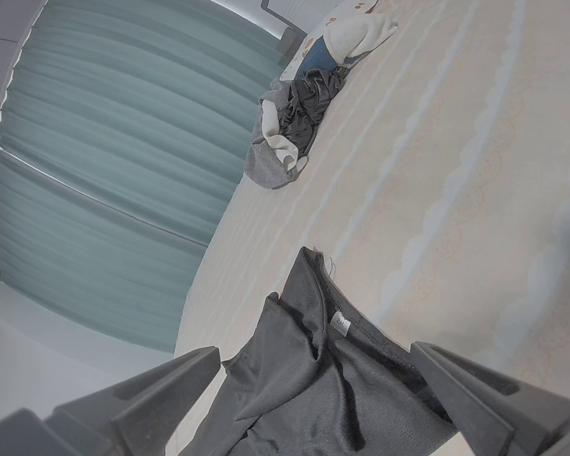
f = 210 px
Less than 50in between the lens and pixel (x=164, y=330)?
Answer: no
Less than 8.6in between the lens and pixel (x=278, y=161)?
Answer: no
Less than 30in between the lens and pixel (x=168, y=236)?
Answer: no
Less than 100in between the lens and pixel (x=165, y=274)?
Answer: yes
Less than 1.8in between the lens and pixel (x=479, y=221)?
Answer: no
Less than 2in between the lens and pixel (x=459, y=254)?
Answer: no
